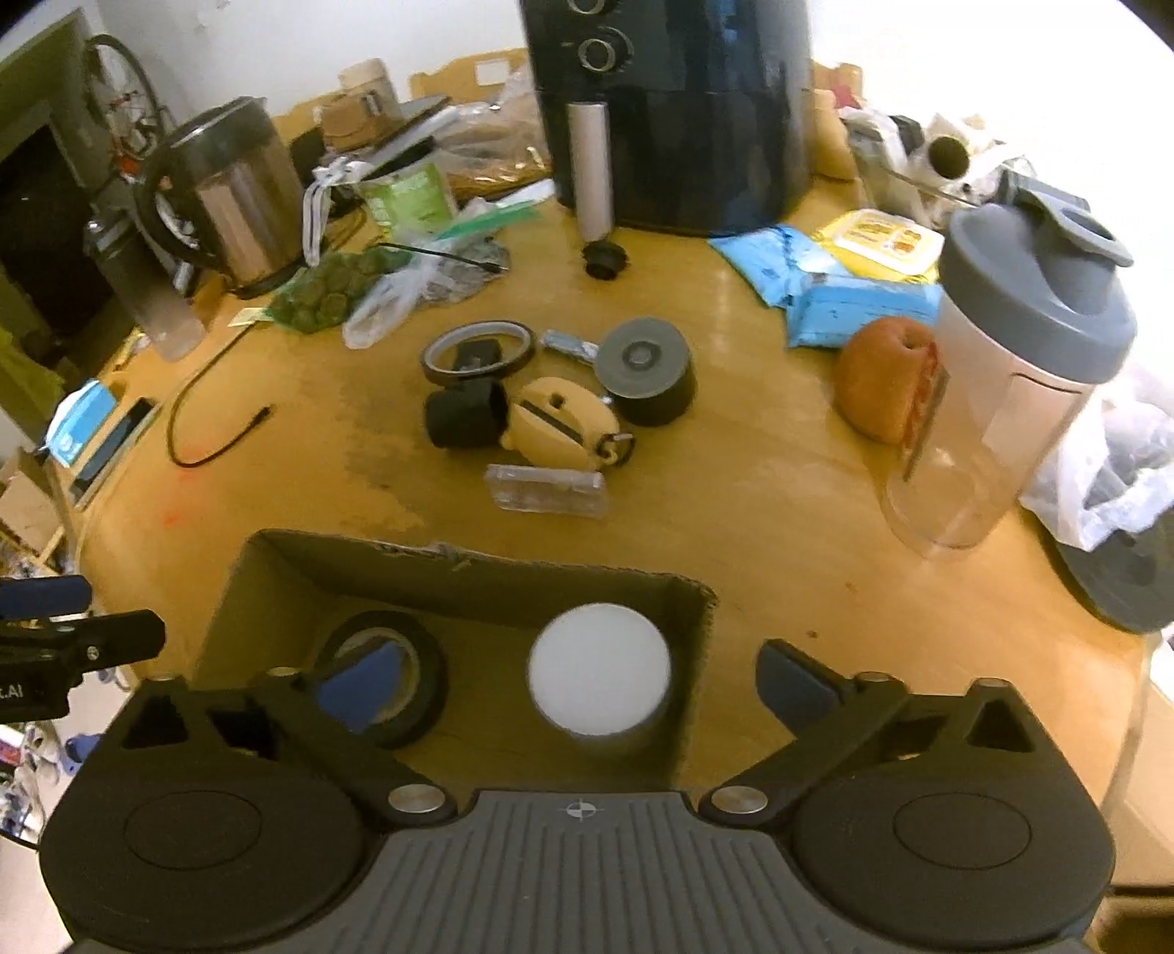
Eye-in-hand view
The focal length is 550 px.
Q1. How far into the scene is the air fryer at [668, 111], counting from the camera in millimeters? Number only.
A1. 363

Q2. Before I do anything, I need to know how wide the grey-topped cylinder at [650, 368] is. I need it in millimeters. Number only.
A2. 56

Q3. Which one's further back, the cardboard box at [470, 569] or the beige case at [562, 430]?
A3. beige case

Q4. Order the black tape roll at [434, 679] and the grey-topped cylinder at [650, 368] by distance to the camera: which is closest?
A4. black tape roll

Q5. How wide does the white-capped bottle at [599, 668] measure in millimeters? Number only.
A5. 56

